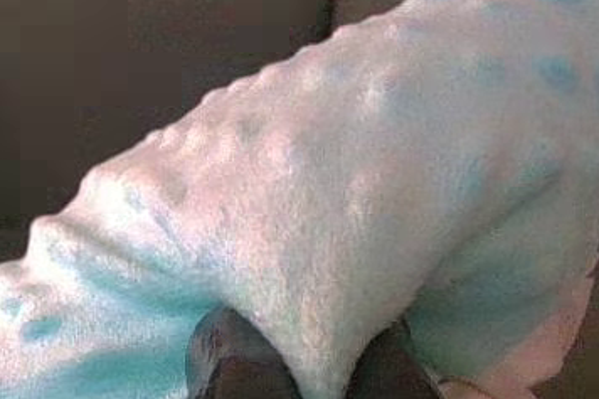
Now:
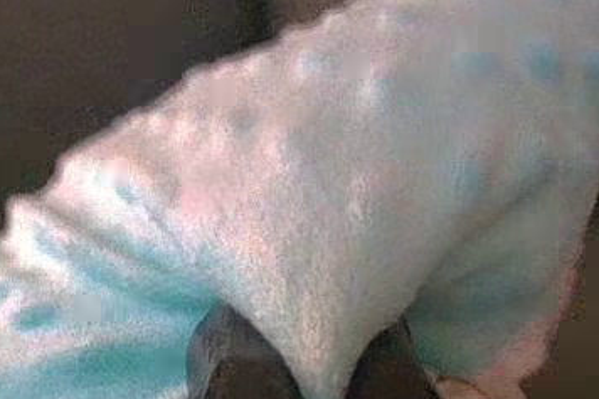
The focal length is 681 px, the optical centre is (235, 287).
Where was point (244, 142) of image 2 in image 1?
moved
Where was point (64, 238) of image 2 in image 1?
moved
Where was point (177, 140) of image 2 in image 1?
moved
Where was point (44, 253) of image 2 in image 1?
moved
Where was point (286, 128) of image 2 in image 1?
moved
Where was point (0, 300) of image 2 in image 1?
moved
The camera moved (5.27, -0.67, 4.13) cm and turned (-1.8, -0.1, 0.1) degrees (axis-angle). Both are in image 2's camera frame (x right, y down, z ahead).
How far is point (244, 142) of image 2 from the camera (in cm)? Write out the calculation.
Same point in image 1: it moved, so can't triangulate
Depth ≈ 10.7 cm
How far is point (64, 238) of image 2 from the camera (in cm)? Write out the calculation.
Same point in image 1: it moved, so can't triangulate
Depth ≈ 12.4 cm
